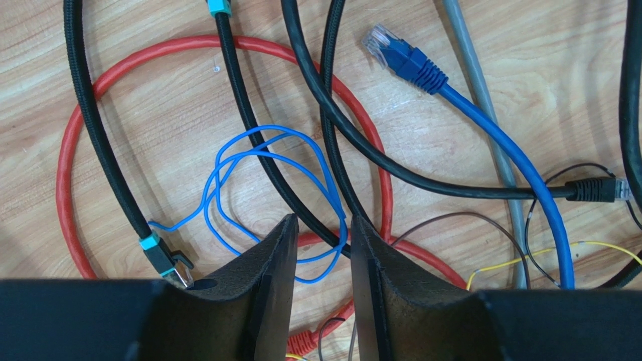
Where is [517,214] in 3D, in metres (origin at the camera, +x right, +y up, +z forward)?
(0.107, -0.017, 0.180)

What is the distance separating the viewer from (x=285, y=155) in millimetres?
171

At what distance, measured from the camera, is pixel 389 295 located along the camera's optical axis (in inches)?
2.47

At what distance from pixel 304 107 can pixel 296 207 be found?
0.167ft

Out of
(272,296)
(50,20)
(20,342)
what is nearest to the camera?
(20,342)

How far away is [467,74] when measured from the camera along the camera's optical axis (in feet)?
0.532

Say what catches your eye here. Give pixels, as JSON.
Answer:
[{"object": "black cable", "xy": [326, 100]}, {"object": "red cable ring", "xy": [72, 150]}]

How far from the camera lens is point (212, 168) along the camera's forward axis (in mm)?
173

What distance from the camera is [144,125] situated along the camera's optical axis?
166 millimetres

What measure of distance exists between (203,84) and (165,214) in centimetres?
7.4

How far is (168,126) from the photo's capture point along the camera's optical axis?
0.545ft

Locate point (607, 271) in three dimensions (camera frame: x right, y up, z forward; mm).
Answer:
(171, -53, 195)

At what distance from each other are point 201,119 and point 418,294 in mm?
140

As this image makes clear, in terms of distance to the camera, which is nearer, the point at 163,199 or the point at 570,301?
the point at 570,301

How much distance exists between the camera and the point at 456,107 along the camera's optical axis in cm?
16.8

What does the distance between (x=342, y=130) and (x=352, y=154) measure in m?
0.028

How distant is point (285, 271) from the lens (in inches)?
3.73

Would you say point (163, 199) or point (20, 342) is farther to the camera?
point (163, 199)
